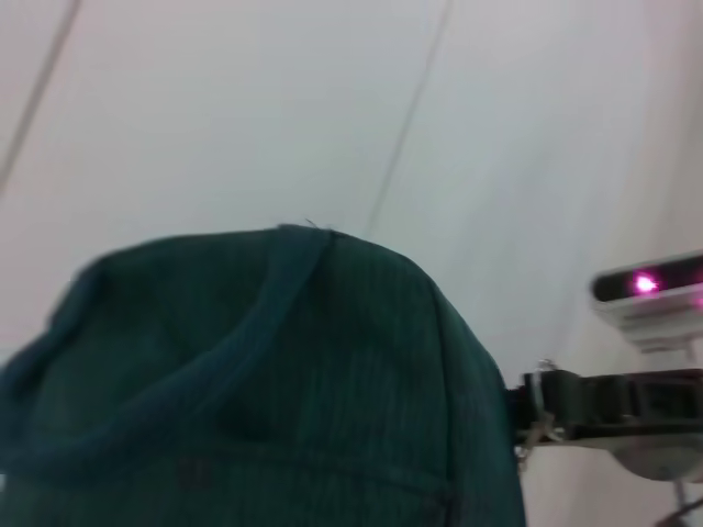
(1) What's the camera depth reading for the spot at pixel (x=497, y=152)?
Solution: about 868 millimeters
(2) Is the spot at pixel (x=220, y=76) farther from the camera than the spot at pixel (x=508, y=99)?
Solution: no
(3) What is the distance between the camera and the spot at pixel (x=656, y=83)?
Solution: about 1244 millimeters
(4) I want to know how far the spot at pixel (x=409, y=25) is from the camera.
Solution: about 672 millimeters
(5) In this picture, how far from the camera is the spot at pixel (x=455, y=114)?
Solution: about 775 millimeters
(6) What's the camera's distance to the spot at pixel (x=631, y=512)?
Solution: about 1366 millimeters
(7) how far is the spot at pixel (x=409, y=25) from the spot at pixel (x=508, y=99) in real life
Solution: about 235 millimeters
